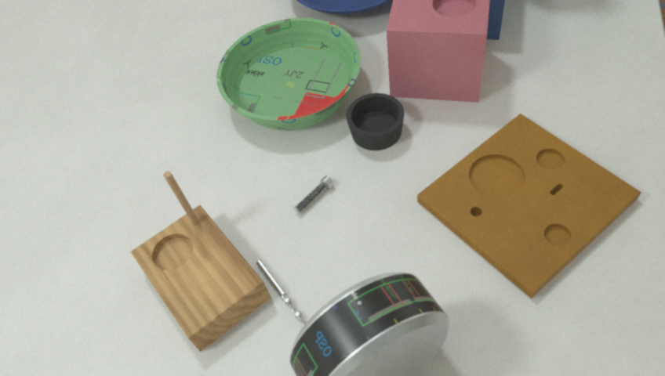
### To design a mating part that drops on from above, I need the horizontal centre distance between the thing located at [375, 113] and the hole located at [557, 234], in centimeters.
16

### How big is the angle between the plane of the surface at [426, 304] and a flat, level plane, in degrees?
47

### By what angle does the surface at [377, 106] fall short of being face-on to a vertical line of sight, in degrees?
83

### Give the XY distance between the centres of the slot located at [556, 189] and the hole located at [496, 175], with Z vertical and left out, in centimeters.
4

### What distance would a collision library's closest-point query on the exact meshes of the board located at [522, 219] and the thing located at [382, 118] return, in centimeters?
5

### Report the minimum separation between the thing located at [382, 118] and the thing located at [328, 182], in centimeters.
4

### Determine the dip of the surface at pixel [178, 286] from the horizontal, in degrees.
0

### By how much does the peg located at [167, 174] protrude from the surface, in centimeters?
6

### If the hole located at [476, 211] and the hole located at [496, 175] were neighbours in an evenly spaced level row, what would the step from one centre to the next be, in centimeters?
3

